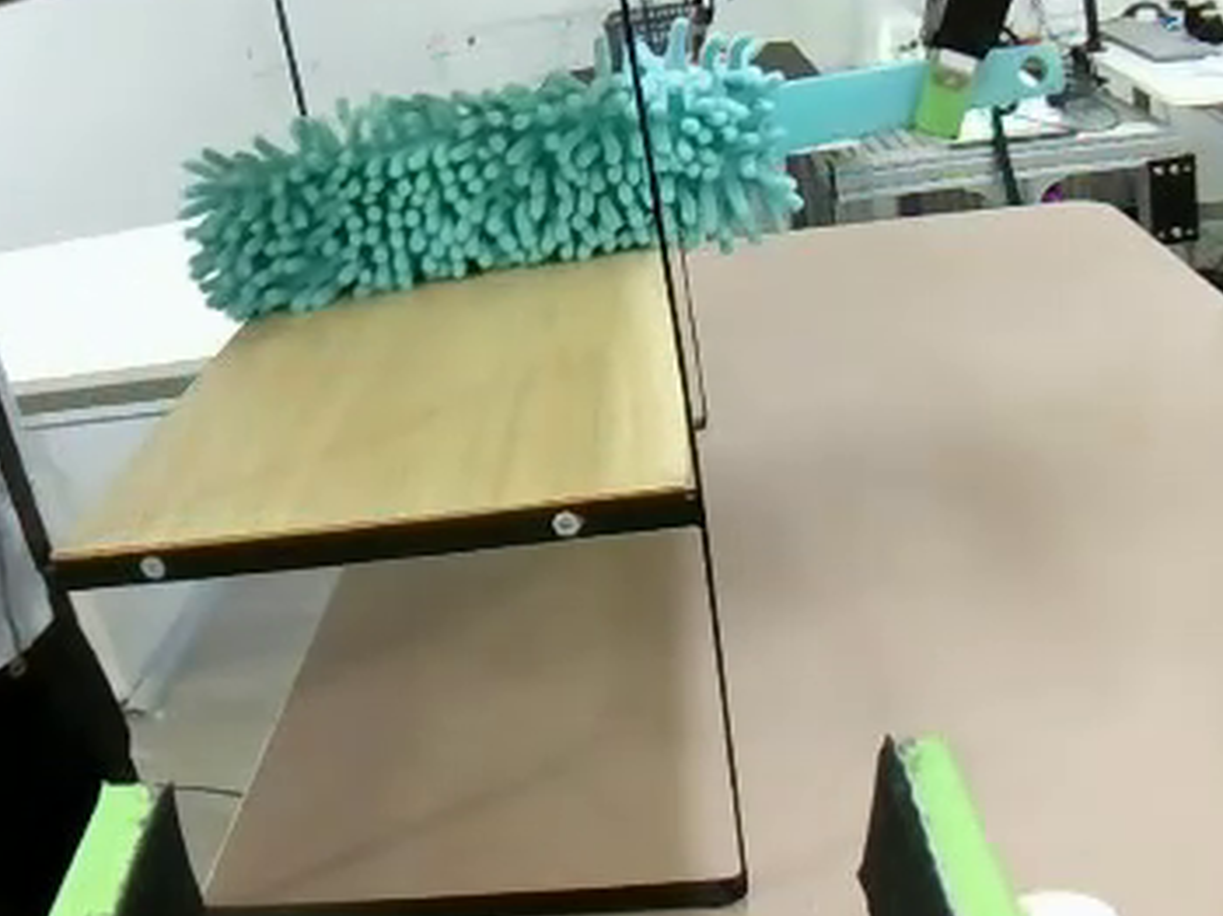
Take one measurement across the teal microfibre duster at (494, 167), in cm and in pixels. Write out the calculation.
True size ≈ 27.7 cm
Edges: (188, 214), (782, 124)
Apparent size = √((782 - 188)² + (214 - 124)²) = 601 px
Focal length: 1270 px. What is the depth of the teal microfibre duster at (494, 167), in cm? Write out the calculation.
Depth = focal length · true size / apparent size = 1270 · 27.7 / 601 = 58.5 cm
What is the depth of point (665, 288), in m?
0.511
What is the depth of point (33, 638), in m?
0.681
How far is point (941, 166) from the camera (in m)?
1.941
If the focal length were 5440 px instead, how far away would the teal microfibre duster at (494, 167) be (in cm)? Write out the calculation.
Depth = focal length · true size / apparent size = 5440 · 27.7 / 601 = 250.7 cm
